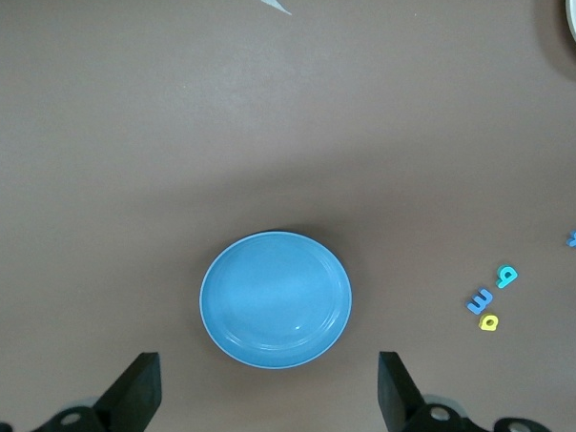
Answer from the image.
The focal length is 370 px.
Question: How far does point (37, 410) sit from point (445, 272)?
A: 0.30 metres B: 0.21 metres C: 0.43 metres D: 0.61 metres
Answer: D: 0.61 metres

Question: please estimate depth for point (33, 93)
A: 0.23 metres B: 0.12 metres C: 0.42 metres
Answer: C: 0.42 metres

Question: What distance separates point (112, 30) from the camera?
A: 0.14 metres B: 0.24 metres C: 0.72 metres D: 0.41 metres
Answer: D: 0.41 metres

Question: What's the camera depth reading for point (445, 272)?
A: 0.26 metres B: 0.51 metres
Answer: B: 0.51 metres

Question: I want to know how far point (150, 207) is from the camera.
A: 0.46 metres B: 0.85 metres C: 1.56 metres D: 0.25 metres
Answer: A: 0.46 metres

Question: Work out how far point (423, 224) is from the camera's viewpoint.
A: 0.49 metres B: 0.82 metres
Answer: A: 0.49 metres

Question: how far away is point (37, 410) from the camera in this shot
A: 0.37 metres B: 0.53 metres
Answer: B: 0.53 metres

